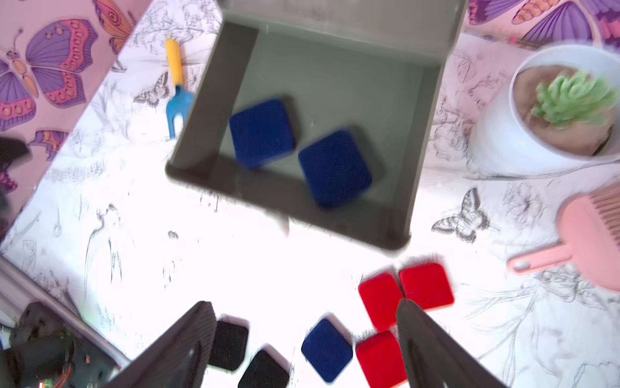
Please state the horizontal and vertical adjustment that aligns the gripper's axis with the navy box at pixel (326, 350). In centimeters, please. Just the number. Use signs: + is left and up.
(-2.9, -22.9)
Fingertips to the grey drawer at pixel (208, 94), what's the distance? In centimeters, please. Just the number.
19.7
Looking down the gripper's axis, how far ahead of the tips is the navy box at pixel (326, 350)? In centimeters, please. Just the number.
11.4
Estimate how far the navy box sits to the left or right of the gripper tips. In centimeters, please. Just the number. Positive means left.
-2.9
